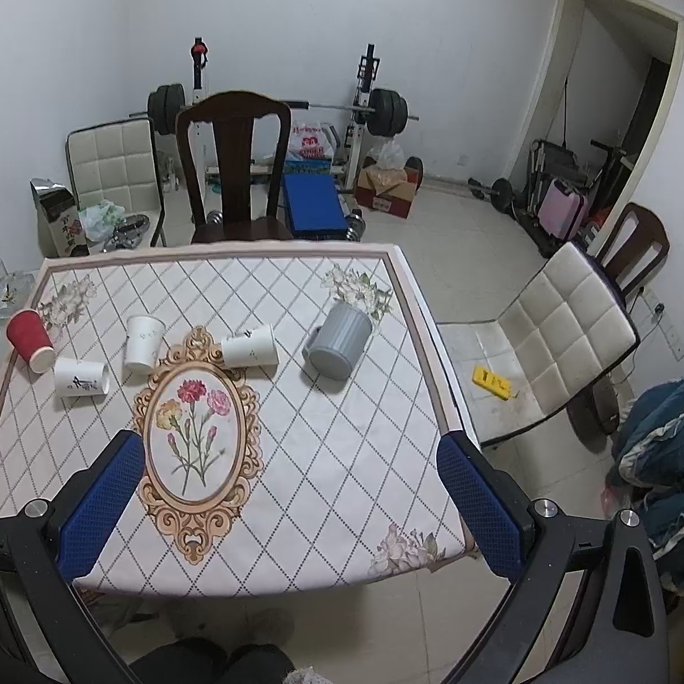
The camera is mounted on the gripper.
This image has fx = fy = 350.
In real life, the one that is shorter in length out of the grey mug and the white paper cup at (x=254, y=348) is the white paper cup.
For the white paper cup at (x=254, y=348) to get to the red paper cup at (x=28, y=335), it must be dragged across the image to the left.
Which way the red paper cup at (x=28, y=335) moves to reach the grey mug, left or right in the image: right.
